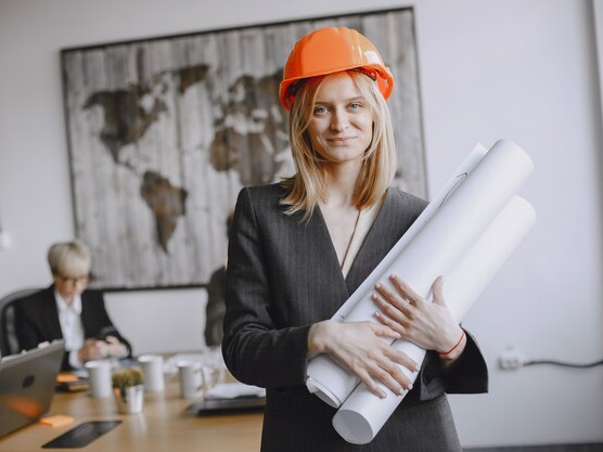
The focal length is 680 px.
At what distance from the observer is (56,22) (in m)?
3.87

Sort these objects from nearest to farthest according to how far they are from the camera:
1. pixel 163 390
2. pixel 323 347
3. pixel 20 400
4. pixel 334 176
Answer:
pixel 323 347 → pixel 334 176 → pixel 20 400 → pixel 163 390

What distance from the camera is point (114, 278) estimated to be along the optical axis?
3859mm

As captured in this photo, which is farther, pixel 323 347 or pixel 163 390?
pixel 163 390

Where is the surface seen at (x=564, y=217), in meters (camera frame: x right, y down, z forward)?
(1.33, -0.04, 3.49)

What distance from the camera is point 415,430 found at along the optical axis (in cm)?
113

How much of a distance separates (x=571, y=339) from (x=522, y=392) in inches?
14.6

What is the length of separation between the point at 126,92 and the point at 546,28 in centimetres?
226

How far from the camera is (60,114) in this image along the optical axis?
391cm

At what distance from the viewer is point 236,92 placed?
3707 mm

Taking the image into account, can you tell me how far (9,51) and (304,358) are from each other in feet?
11.7

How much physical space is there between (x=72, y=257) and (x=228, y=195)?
96 cm

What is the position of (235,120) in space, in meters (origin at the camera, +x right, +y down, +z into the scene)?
(-0.36, -0.57, 3.71)

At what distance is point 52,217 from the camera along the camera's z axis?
12.9 feet

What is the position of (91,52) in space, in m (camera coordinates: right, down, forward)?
(-1.18, -0.98, 3.82)

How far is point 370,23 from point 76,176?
6.03ft

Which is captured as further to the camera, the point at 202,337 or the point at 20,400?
the point at 202,337

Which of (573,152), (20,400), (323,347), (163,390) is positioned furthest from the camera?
(573,152)

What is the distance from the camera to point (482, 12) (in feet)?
11.5

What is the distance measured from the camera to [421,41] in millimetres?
3556

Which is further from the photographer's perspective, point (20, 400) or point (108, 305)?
point (108, 305)

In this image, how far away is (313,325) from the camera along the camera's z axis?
1049mm

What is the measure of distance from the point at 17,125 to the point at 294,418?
336 centimetres
